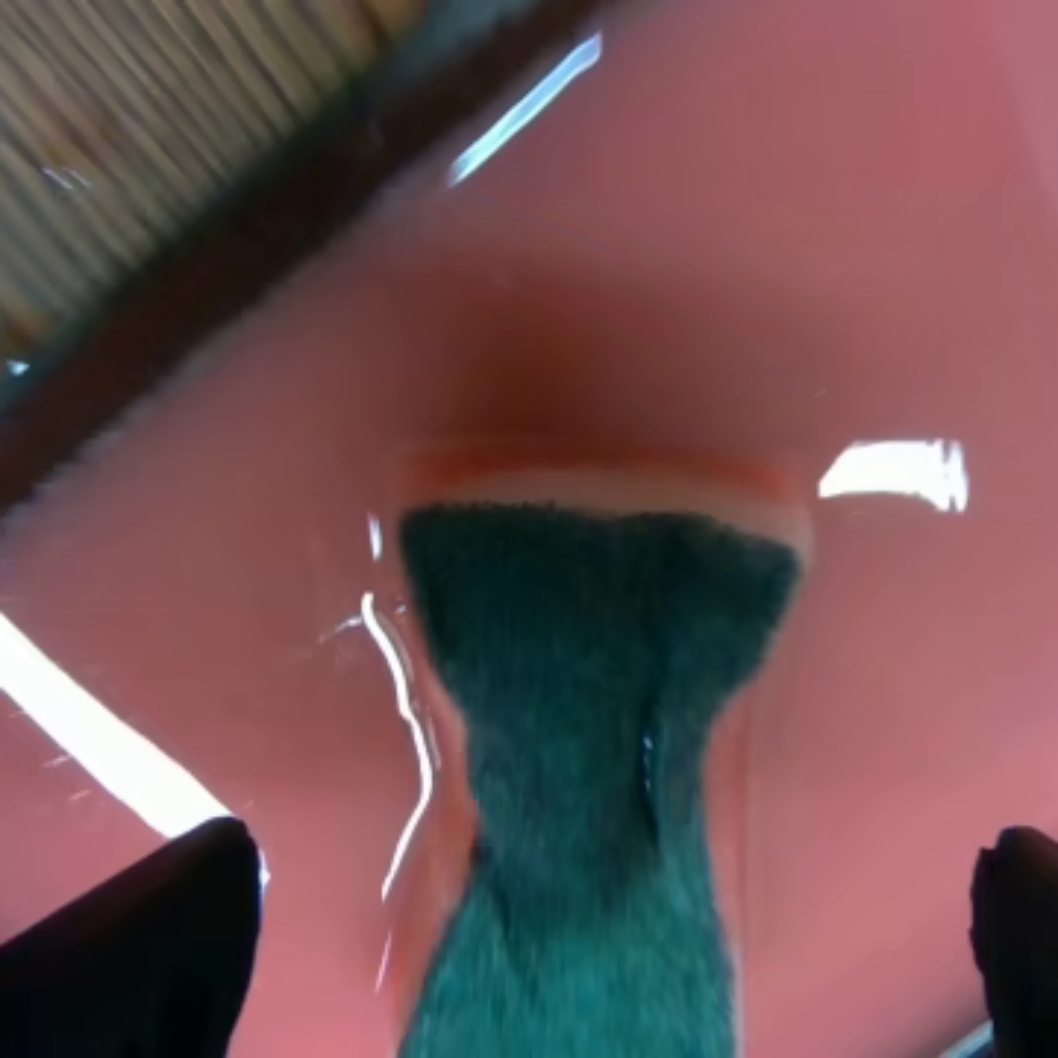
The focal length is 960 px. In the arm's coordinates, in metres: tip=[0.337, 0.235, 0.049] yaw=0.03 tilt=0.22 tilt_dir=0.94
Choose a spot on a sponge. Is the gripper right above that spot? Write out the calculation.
Sponge: pixel (601, 612)
Spot straight below the gripper: (588, 766)
Offset right in the image ≈ 0.002 m
Offset up in the image ≈ 0.019 m
Image right, in the arm's axes = (cos(yaw), sin(yaw)) = (cos(0.03), sin(0.03)) = (1.000, 0.030)
Image up, in the arm's axes = (-sin(yaw), cos(yaw)) = (-0.030, 1.000)
Move = offset right × image right + offset up × image up = 0.002 × (1.000, 0.030) + 0.019 × (-0.030, 1.000) = (0.001, 0.019) m
New position = tip + move = (0.337, 0.235) + (0.001, 0.019) = (0.338, 0.254) m
Length of the move = √(0.001² + 0.019²) = 0.019 m
Lined up (within 0.02 m)? 0.019 < 0.02, so yes
